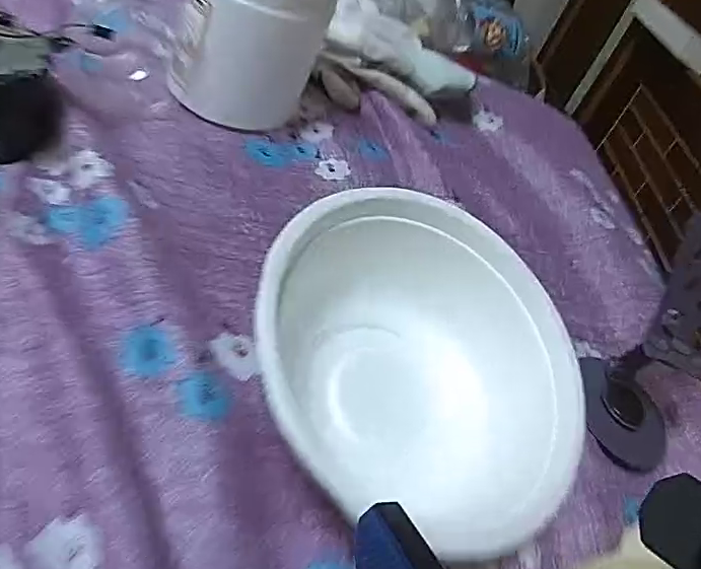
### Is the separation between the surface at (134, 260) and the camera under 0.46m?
Yes

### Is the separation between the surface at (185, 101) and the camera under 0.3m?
No

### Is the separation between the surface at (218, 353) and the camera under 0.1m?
No

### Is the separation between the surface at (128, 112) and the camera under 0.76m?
Yes

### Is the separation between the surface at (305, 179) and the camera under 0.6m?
Yes

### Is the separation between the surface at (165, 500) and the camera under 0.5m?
Yes

